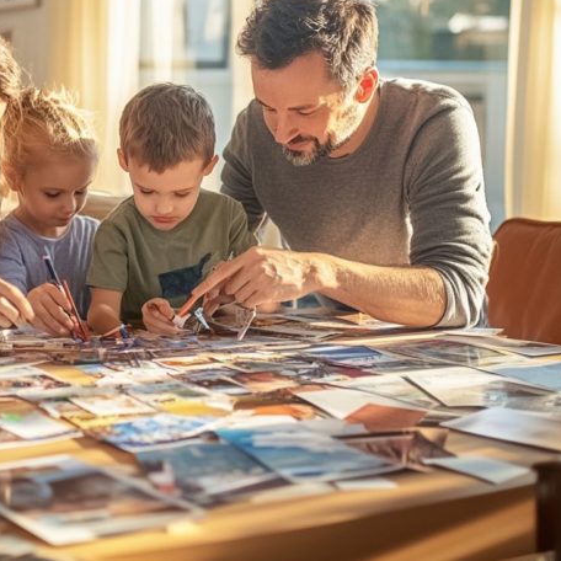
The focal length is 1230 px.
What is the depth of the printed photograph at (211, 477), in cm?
104.1
